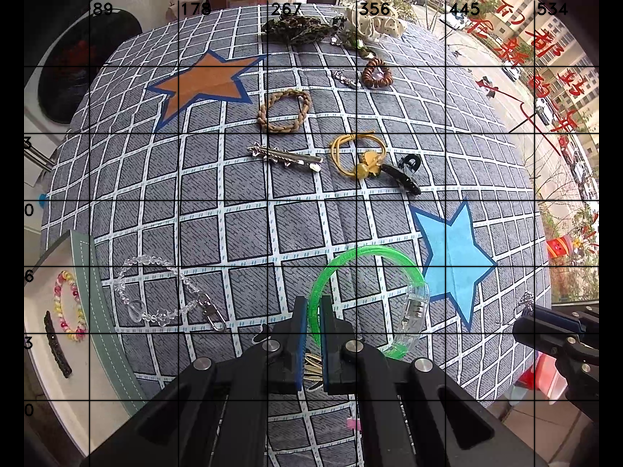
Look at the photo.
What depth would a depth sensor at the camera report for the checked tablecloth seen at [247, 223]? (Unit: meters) 0.166
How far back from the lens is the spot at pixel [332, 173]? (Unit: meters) 0.183
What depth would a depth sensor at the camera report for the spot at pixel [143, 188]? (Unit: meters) 0.156
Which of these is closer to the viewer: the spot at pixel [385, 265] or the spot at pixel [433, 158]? spot at pixel [385, 265]
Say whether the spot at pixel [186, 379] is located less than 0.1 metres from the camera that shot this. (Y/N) Y
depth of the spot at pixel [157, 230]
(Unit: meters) 0.153
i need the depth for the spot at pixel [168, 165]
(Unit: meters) 0.163
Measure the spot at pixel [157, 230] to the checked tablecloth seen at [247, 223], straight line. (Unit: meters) 0.081
